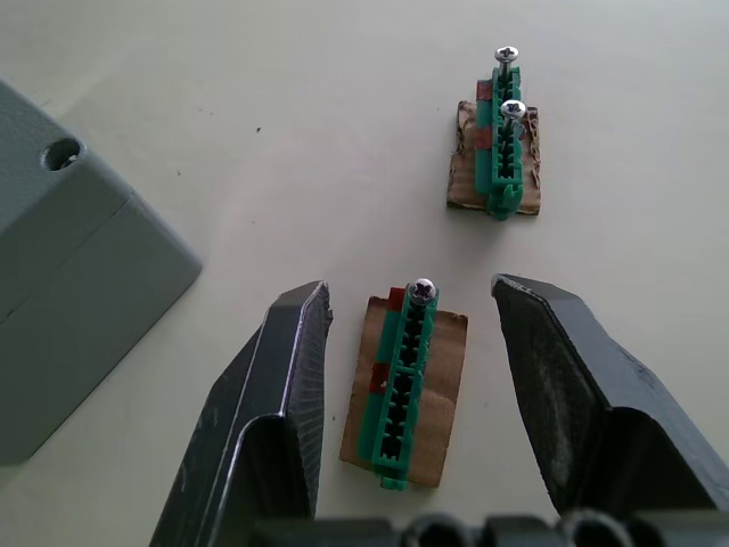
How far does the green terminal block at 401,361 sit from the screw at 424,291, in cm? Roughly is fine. ~2 centimeters.
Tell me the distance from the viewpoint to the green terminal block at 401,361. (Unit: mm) ~107 millimeters.
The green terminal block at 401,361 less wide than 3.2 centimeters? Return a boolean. True
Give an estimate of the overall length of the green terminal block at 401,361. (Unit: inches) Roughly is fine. ~2 inches.
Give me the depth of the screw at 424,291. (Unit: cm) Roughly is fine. ~11 centimeters.
